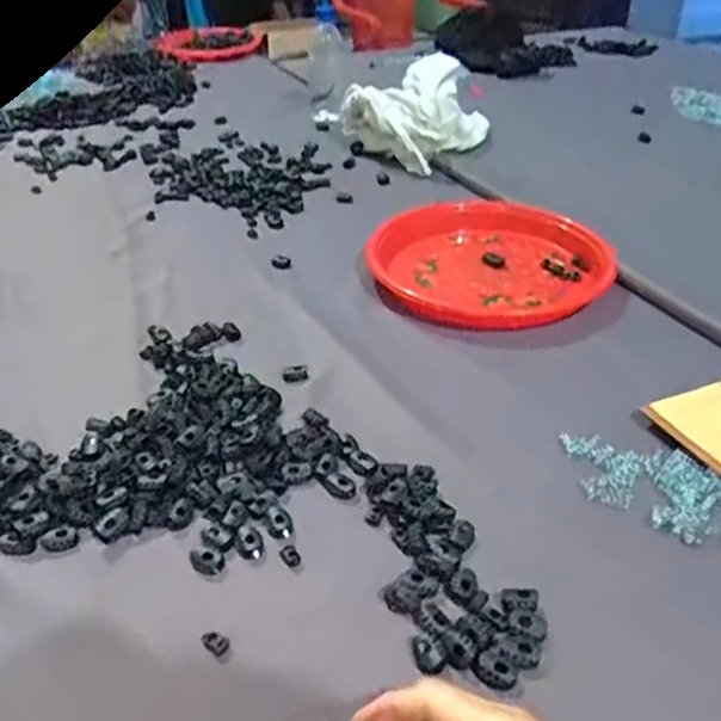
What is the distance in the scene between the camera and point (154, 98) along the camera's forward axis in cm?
139.0

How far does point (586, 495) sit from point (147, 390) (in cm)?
36.6

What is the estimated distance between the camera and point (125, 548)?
48.1 cm

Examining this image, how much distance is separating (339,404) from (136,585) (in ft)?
0.718

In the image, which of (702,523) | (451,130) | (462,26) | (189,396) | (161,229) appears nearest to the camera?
(702,523)

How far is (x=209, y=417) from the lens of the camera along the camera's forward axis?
1.853 feet

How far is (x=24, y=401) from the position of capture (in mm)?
615

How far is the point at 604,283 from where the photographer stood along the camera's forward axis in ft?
2.483

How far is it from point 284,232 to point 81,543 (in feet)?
1.673

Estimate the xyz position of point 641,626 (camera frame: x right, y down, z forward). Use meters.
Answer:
(0.200, 0.189, 0.515)

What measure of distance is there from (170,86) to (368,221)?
0.746 meters

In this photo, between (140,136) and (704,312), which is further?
(704,312)

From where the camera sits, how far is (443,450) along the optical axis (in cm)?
57.1

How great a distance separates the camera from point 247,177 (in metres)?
1.013

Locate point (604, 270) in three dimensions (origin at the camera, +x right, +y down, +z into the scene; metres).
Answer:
(0.262, -0.097, 0.777)

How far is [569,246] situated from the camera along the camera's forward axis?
0.812 m

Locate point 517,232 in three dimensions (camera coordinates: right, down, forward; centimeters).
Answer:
(18.2, -14.9, 84.0)

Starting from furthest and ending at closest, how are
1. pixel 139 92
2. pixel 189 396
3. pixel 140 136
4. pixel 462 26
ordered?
pixel 462 26
pixel 139 92
pixel 140 136
pixel 189 396

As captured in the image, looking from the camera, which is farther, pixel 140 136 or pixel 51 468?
pixel 140 136

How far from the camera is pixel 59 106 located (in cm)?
131.6

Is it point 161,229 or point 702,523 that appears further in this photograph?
point 161,229

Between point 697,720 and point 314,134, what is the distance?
100.0 cm

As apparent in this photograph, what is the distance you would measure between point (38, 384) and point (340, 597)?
354 mm
